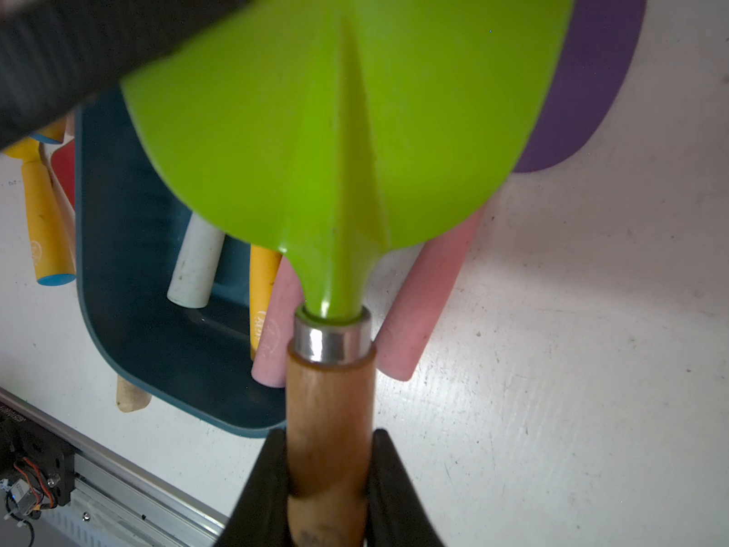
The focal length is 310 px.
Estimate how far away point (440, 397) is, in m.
0.191
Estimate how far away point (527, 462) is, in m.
0.179
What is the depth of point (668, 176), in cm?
13.9
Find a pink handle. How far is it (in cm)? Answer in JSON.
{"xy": [419, 302], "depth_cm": 15.5}
